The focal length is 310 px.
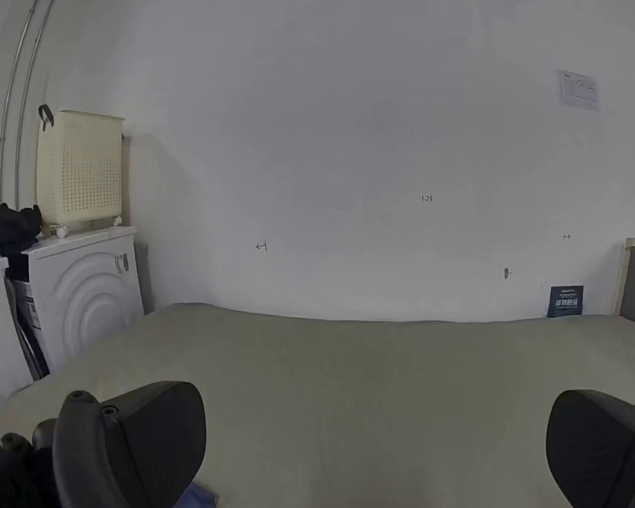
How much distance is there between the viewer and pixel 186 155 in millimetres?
1235

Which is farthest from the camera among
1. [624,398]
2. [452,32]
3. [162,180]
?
[162,180]

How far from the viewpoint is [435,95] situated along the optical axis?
0.97 m

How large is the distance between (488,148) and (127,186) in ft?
5.33

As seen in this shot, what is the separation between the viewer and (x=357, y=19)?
96.8cm

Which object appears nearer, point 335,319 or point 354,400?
point 354,400

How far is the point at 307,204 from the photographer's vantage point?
1.16m

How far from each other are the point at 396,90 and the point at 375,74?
0.333 feet

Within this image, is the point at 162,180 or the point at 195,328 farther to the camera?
the point at 162,180

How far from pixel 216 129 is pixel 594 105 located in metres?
1.61

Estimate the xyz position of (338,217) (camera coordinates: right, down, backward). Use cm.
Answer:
(7.5, -13.6, -113.8)

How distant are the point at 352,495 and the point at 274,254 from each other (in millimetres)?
935

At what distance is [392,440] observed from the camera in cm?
51.5

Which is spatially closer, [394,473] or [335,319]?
[394,473]

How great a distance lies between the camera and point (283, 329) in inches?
41.92

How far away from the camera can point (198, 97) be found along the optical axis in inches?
46.13

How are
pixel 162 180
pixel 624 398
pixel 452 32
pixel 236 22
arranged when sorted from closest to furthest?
1. pixel 624 398
2. pixel 452 32
3. pixel 236 22
4. pixel 162 180

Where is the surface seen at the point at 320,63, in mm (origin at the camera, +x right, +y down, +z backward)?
(-16, -728, -1037)

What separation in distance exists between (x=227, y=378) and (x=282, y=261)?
1.837ft

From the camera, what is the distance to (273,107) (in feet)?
3.64

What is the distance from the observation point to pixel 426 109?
990 mm

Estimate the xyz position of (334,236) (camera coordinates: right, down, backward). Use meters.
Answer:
(0.064, -0.064, -1.154)

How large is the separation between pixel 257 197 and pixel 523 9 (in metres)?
1.38
